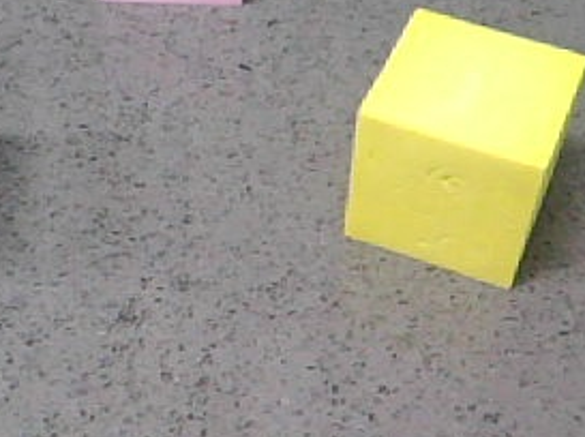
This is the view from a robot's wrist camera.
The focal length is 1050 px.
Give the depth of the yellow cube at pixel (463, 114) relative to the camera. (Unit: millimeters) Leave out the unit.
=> 331
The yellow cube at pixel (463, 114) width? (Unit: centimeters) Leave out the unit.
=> 6.2
